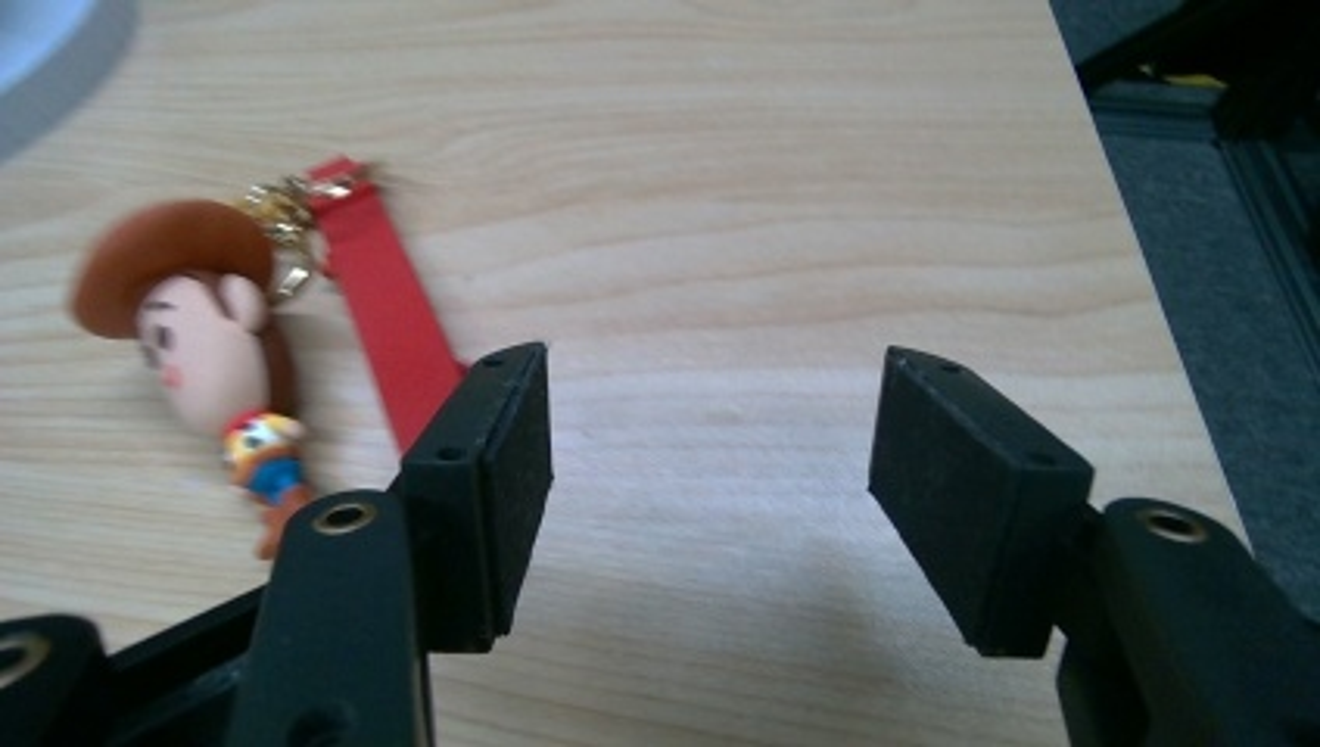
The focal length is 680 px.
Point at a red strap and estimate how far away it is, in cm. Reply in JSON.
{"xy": [415, 365], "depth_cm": 14.0}
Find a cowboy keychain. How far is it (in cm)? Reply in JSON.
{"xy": [182, 287], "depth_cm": 13.2}
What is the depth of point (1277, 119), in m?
1.028
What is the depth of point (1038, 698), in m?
0.109
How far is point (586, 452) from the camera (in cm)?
13.8
